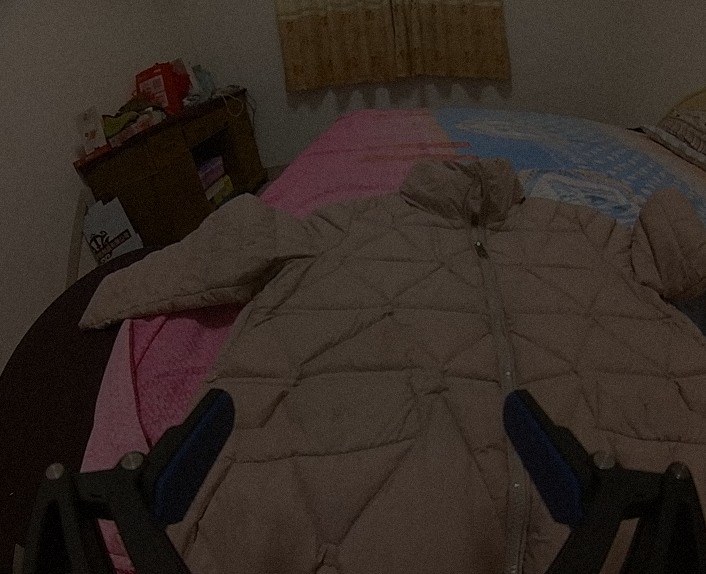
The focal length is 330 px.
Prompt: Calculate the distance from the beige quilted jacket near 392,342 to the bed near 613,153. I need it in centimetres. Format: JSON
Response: {"value_cm": 102.4}

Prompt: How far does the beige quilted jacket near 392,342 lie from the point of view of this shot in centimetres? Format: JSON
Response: {"value_cm": 25.5}

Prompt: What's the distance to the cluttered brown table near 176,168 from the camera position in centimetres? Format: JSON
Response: {"value_cm": 140.1}

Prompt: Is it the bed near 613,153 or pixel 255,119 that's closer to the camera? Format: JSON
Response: {"value": "bed near 613,153"}

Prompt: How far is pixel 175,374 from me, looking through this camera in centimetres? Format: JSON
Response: {"value_cm": 27.2}

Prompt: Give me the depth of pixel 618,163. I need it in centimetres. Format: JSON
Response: {"value_cm": 63.3}

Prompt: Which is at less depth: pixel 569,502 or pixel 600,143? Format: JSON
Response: {"value": "pixel 569,502"}

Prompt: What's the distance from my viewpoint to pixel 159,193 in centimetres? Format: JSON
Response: {"value_cm": 131.2}

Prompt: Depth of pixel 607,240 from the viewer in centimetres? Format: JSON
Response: {"value_cm": 35.4}

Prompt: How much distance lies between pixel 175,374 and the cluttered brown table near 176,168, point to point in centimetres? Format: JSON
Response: {"value_cm": 151.6}

